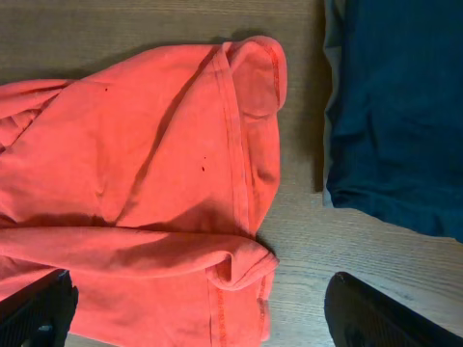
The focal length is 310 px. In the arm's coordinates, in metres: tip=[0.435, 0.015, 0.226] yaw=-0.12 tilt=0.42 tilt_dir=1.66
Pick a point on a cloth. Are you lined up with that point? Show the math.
Cloth: pixel (100, 176)
Spot straight below the gripper: (221, 204)
Offset right in the image ≈ -0.126 m
Offset up in the image ≈ 0.026 m
Image right, in the arm's axes = (cos(yaw), sin(yaw)) = (cos(-0.12), sin(-0.12)) = (0.993, -0.120)
Image up, in the arm's axes = (-sin(yaw), cos(yaw)) = (0.120, 0.993)
Move = offset right × image right + offset up × image up = -0.126 × (0.993, -0.120) + 0.026 × (0.120, 0.993) = (-0.122, 0.041) m
Goal = tip + move = (0.435, 0.015) + (-0.122, 0.041) = (0.313, 0.056) m
Length of the move = √((-0.122)² + 0.041²) = 0.129 m
Lined up (within 0.02 m)? 0.129 ≥ 0.02, so no
